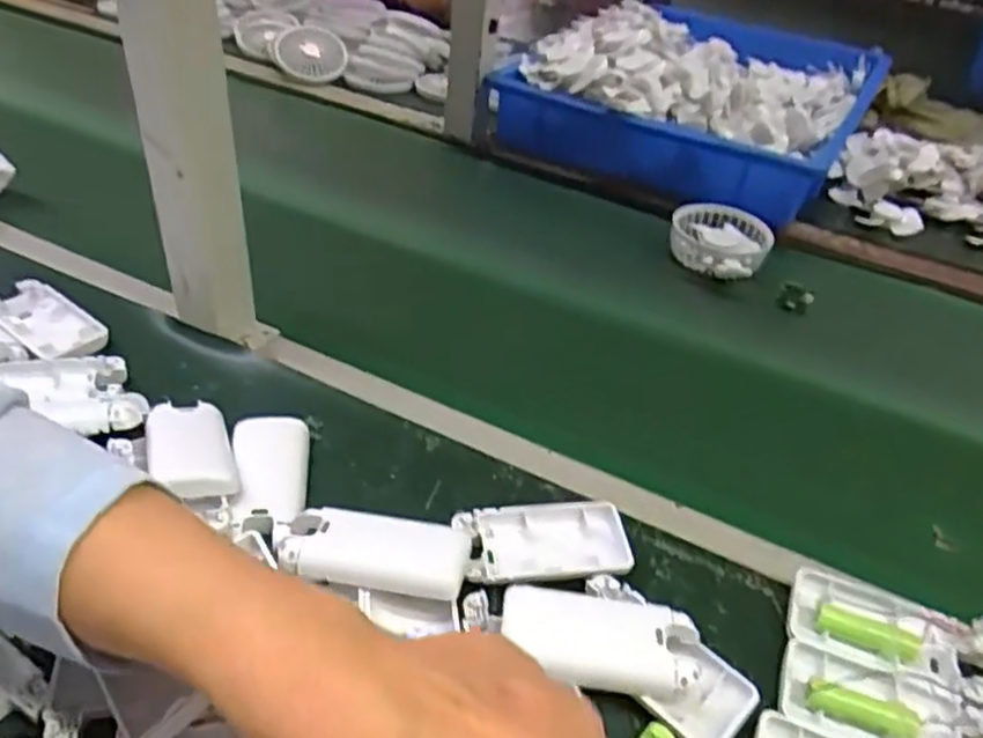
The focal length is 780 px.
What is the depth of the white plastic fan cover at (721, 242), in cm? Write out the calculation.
Opposite edges: (668, 242), (774, 242)
Real size ≈ 9.8 cm
Size in pixels = 774 − 668 = 106 px
Depth = focal length × real size ÷ size in pixels = 780 × 9.8 ÷ 106 = 72.1 cm
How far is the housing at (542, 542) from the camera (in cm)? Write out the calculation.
Opposite edges: (451, 526), (619, 516)
Real size ≈ 9.3 cm
Size in pixels = √((619 − 451)² + (526 − 516)²) = 168 px
Depth = focal length × real size ÷ size in pixels = 780 × 9.3 ÷ 168 = 43.2 cm
